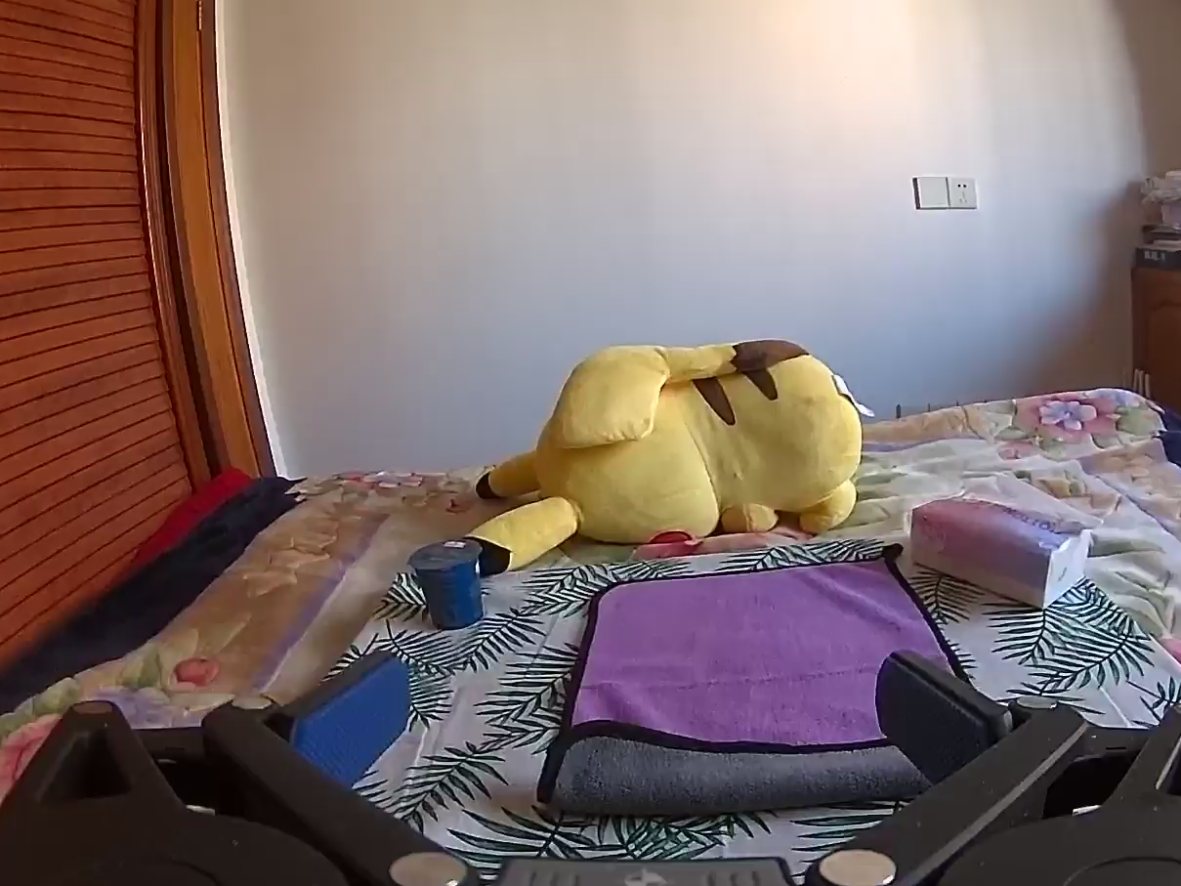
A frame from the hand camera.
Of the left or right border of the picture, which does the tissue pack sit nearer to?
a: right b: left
a
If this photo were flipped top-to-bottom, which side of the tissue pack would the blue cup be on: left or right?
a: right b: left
b
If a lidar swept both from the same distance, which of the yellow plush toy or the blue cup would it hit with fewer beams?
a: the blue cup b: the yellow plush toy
a
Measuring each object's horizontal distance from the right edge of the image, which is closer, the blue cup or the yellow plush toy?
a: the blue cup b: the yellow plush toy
b
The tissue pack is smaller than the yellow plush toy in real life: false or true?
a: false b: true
b
